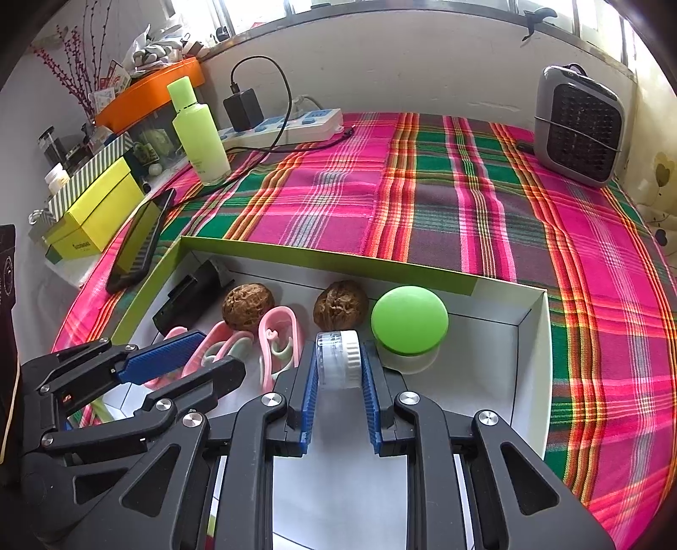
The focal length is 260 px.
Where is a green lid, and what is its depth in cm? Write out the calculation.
Pixel: (410, 320)
Opposite edges: (370, 320), (448, 320)
Apparent span = 448 − 370 = 78 px
Real span ≈ 3.3 cm
Depth = focal length × real span ÷ apparent span = 260 × 3.3 ÷ 78 = 11.0 cm
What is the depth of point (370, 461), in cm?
10.0
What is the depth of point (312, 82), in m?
0.404
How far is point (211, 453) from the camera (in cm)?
6.4
